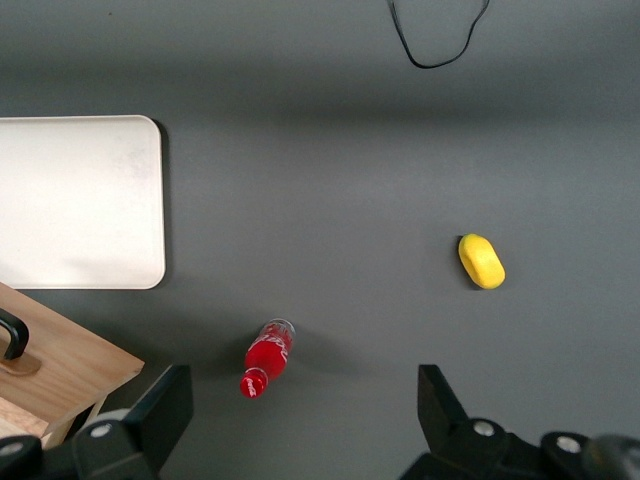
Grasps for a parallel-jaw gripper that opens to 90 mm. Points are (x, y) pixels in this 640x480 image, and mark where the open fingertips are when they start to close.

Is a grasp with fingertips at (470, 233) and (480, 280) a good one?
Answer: No

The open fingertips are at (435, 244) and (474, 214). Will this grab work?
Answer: No

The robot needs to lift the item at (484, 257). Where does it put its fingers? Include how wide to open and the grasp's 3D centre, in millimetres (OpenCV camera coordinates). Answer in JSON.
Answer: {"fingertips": [[454, 268], [498, 249]], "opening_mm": 70, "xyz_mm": [225, 28, 570]}

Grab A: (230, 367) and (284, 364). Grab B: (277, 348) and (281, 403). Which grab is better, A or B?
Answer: A

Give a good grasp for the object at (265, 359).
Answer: [[241, 356], [272, 394]]

